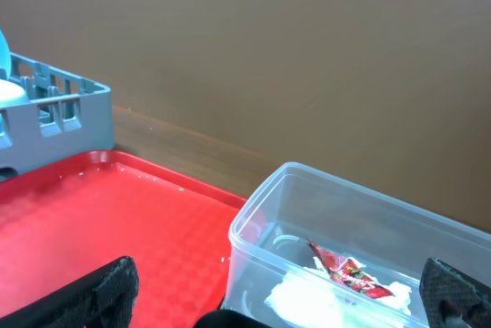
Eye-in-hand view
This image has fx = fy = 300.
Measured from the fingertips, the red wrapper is 0.24 m away.
